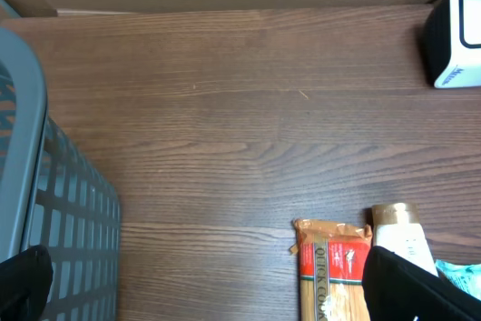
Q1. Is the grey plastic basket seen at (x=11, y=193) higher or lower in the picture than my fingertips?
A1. higher

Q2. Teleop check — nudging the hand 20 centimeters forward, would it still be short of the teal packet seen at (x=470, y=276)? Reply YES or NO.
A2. NO

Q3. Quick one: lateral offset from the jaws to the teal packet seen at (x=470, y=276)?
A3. right 30.5 centimeters

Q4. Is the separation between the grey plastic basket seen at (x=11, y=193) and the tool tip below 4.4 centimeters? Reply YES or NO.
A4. NO

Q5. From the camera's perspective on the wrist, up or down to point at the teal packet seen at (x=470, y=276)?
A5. down

